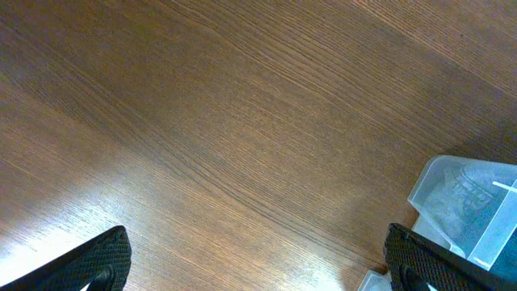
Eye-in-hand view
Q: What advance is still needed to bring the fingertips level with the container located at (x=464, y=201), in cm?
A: 12.7
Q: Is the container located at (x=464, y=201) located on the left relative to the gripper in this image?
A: No.
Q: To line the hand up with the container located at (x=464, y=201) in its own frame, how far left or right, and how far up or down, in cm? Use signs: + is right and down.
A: 19.3, 8.2
